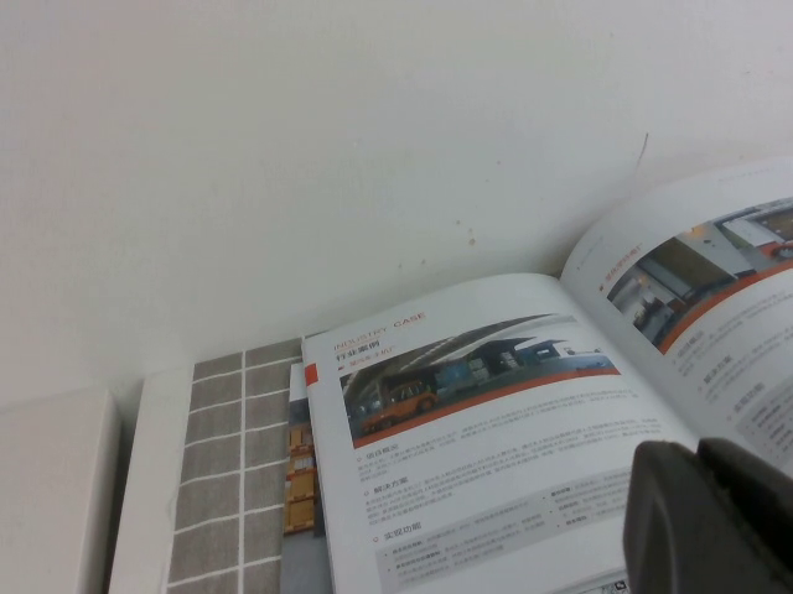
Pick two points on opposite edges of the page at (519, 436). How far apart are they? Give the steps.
True size: about 20.9 cm
Endpoints: (320, 463), (673, 416)
Size in pixels = sqrt((673 - 320)^2 + (463 - 416)^2) = 356 px
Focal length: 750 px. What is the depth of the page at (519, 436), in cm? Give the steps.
Depth = focal length * true size / size in pixels = 750 * 20.9 / 356 = 44.0 cm
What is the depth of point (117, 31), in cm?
45.3
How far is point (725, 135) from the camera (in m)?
0.599
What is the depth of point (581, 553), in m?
0.347
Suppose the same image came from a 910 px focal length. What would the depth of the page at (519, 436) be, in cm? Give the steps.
Depth = focal length * true size / size in pixels = 910 * 20.9 / 356 = 53.4 cm
